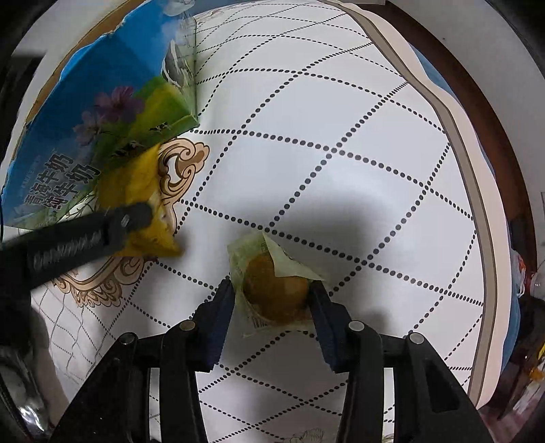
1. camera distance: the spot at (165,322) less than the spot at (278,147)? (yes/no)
no
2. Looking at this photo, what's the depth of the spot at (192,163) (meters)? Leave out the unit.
0.167
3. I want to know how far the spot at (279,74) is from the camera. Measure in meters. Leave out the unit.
0.142
